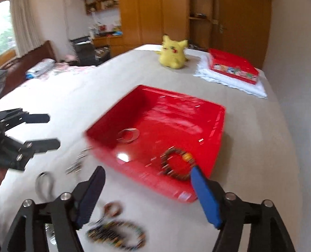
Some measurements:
What's the distance from my viewpoint to pixel column 223, row 205?
1) 68 millimetres 2) 32 millimetres 3) 149 millimetres 4) 15 millimetres
1) 68 millimetres
What depth would a depth sensor at the camera report for pixel column 251, row 51?
1) 1827 millimetres 2) 2850 millimetres 3) 1171 millimetres 4) 750 millimetres
1) 1827 millimetres
I want the one farther from the camera, pixel column 222, row 40 or pixel column 180, row 212.
1) pixel column 222, row 40 2) pixel column 180, row 212
1) pixel column 222, row 40
Give me the range from the camera to pixel column 259, row 152.
1) 295 millimetres 2) 415 millimetres 3) 210 millimetres
1) 295 millimetres
In terms of distance to the camera, which is greater: pixel column 261, row 164 or pixel column 164, row 194?
1) pixel column 164, row 194 2) pixel column 261, row 164
2) pixel column 261, row 164
Distance between pixel column 164, row 194 and pixel column 180, row 212 please
1) 67 millimetres 2) 45 millimetres 3) 100 millimetres 4) 150 millimetres
2) 45 millimetres
